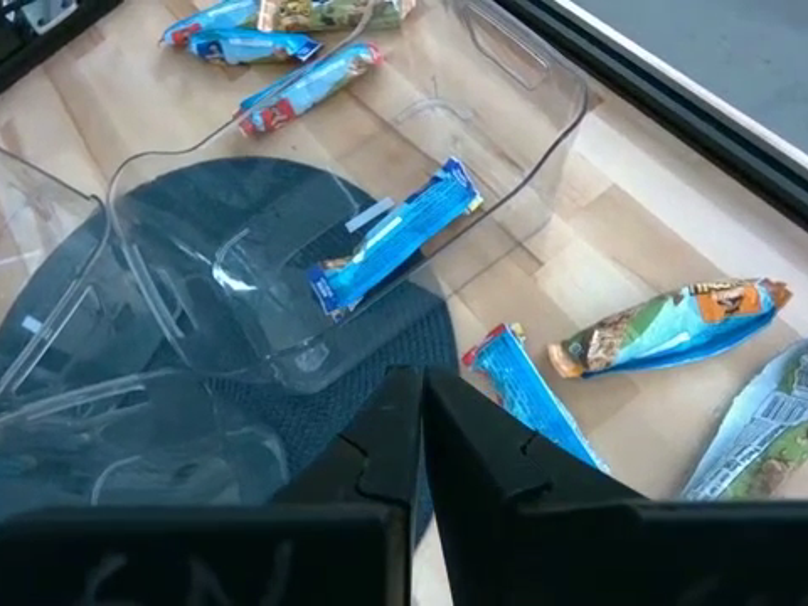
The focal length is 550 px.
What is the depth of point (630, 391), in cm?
31.7
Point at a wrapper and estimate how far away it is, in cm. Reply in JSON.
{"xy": [692, 322], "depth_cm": 30.6}
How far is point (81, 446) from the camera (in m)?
0.389
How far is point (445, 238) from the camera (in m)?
0.382
